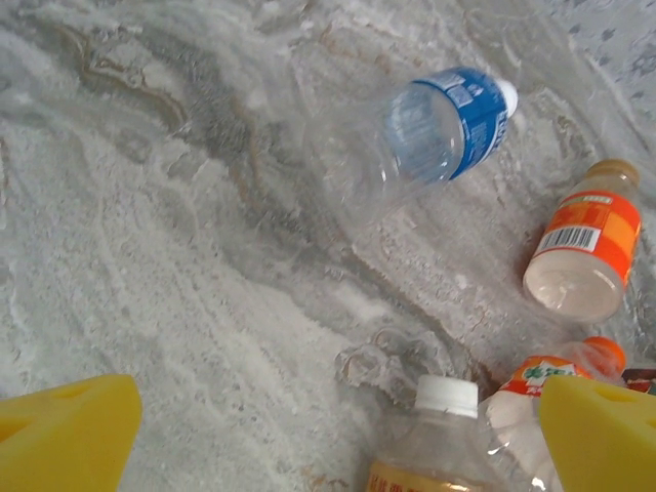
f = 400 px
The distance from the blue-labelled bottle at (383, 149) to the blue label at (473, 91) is 7.9 cm.
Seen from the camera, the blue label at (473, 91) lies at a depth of 22.8 cm.
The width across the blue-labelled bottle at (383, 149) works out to 5.5 cm.
